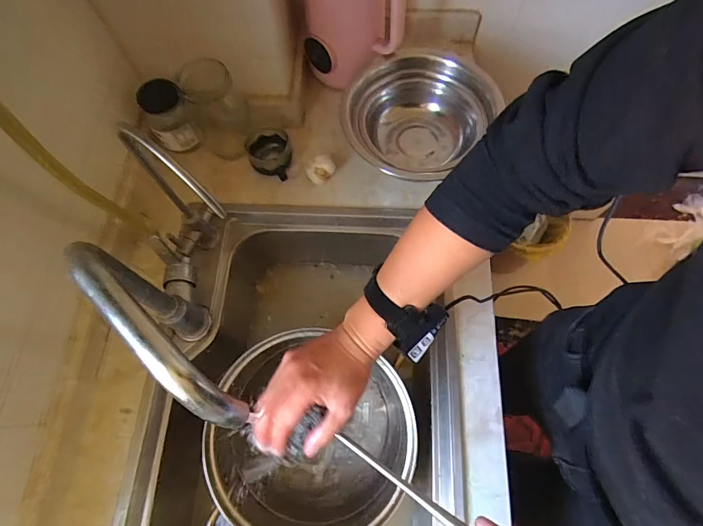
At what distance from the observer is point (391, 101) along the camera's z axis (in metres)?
0.71

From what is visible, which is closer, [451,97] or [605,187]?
[605,187]

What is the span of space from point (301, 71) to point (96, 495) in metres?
0.74

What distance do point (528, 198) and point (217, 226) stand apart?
0.50 meters

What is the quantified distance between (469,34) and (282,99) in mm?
438

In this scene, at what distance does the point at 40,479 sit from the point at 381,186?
64.1cm

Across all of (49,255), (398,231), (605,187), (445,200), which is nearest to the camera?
(605,187)

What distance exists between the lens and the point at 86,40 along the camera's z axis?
1.917ft

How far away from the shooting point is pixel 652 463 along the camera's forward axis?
26.1 cm

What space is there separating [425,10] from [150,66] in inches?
20.88

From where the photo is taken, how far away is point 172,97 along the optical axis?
2.022 feet

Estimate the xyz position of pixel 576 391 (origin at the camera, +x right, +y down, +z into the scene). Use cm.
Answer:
(24.8, 14.3, 43.3)

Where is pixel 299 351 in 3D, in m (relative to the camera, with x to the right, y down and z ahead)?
(-0.054, 0.093, 0.412)

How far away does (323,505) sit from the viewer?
660 mm

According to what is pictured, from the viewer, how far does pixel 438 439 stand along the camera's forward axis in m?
0.57

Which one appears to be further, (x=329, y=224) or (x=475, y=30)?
(x=475, y=30)

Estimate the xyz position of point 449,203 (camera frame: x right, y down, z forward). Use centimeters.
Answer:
(9.1, -5.6, 36.5)

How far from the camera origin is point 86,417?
542 millimetres

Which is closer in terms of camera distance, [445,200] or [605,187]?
[605,187]

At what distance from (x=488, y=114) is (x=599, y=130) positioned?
0.38 metres

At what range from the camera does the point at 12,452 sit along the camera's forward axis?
47.0cm

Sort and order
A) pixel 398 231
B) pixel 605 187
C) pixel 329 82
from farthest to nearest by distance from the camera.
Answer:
pixel 329 82 → pixel 398 231 → pixel 605 187

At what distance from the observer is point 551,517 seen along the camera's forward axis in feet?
2.17
